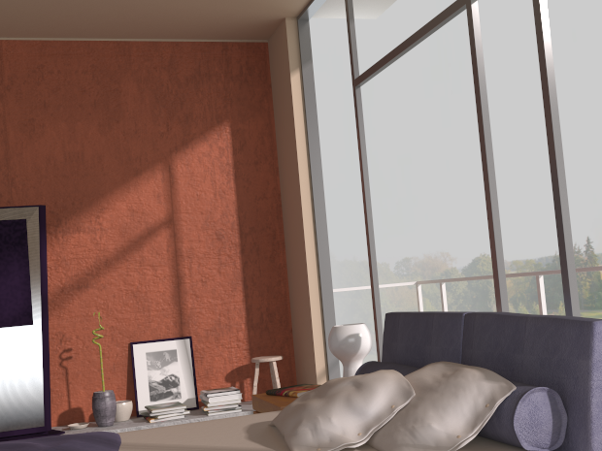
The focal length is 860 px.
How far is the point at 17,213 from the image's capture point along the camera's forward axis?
6074mm

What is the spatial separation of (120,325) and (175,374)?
553 millimetres

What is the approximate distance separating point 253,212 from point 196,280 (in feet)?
2.32

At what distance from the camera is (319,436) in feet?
9.27

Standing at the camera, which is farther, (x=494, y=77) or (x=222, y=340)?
(x=494, y=77)

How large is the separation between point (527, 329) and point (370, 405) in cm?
58

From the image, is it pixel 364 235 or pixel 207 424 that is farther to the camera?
pixel 364 235

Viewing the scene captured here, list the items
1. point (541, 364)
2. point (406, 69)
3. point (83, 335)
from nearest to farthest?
point (541, 364)
point (83, 335)
point (406, 69)

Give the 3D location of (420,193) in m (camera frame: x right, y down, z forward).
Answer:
(3.30, -0.88, 23.53)

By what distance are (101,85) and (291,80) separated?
4.81 feet

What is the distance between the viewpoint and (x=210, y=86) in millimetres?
6922

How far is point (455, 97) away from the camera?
2322cm

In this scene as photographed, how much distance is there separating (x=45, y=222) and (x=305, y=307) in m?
1.96

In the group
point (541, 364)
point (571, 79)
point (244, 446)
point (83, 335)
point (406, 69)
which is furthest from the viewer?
point (406, 69)

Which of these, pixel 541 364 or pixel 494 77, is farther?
pixel 494 77

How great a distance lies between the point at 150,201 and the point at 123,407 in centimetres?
157

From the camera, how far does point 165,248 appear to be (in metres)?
6.71

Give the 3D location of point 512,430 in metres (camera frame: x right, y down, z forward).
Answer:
(0.62, 0.60, 2.49)

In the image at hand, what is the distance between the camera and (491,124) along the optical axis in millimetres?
22795

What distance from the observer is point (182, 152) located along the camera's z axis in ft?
22.3

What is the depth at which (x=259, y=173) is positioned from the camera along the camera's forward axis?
696cm

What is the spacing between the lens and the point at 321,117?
24.8 metres

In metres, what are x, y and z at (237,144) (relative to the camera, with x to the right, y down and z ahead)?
(-0.51, -0.64, 6.94)
